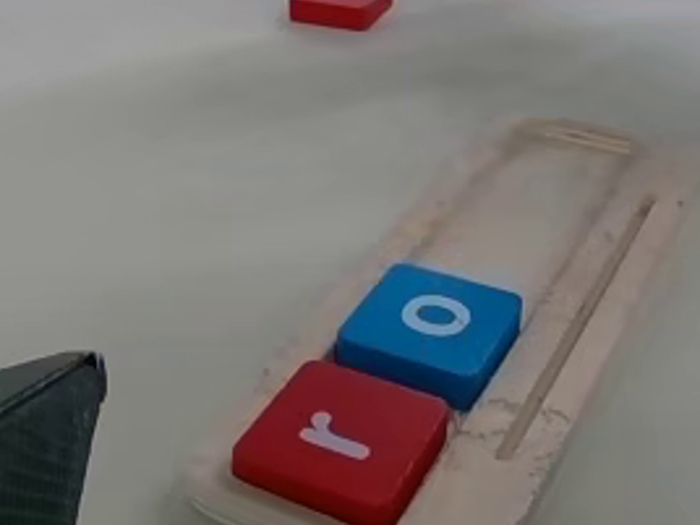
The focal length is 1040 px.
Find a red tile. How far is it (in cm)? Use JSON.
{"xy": [346, 442], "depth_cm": 19.6}
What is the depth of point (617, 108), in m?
0.347
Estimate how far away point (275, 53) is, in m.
0.385
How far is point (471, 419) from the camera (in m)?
0.211
